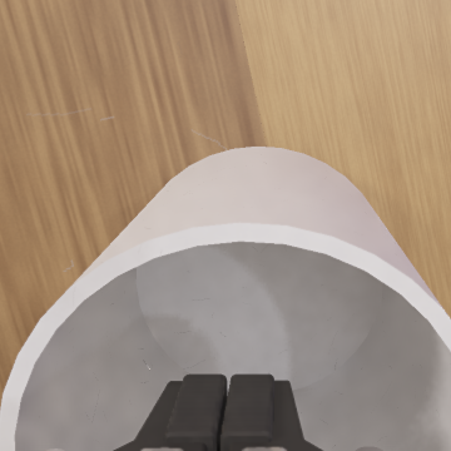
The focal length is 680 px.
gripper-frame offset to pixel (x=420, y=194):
right by 5.3 cm, up by 2.8 cm and forward by 9.8 cm
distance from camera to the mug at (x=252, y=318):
22.0 cm
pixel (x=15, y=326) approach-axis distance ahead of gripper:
9.7 cm
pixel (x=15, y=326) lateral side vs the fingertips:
left
